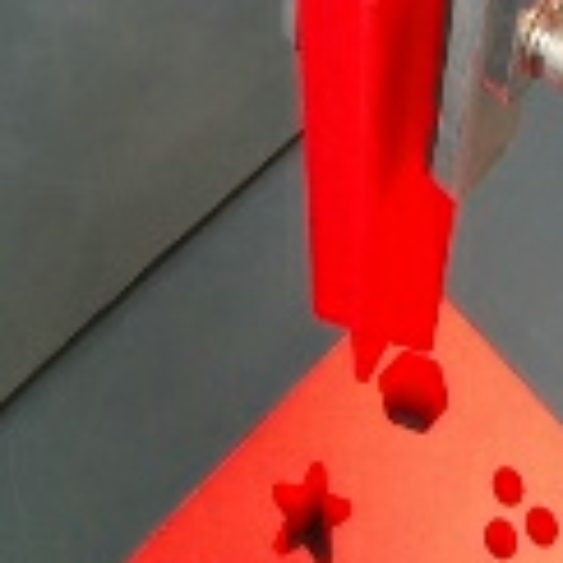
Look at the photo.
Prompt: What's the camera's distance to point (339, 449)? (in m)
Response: Approx. 0.353 metres.

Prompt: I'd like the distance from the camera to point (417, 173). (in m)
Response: Approx. 0.151 metres.

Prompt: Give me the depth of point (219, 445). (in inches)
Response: Approx. 16.2 inches.

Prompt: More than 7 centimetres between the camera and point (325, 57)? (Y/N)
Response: Y.

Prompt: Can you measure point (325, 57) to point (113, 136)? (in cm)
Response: Approx. 32.1 centimetres.

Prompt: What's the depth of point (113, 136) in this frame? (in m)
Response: Approx. 0.439 metres.

